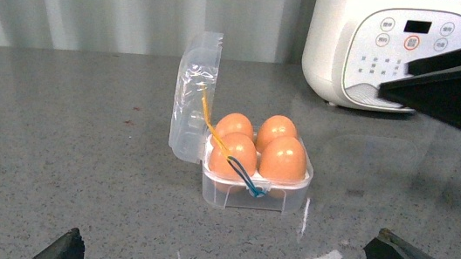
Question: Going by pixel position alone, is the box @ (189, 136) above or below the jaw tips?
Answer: above

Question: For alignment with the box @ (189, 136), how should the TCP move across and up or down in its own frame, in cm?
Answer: left 1.2; down 5.7

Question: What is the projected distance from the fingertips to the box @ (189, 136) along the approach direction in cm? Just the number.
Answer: 19.6

